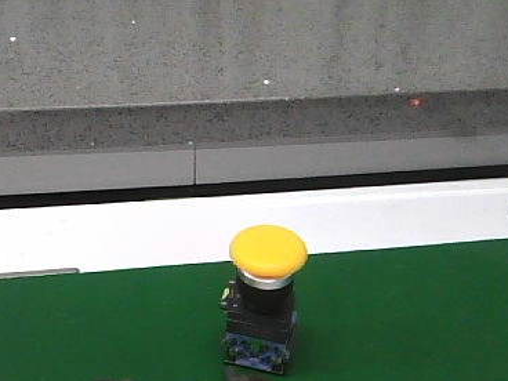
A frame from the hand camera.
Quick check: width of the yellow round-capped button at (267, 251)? 3.7 cm
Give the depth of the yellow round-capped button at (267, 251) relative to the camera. 32.9 cm
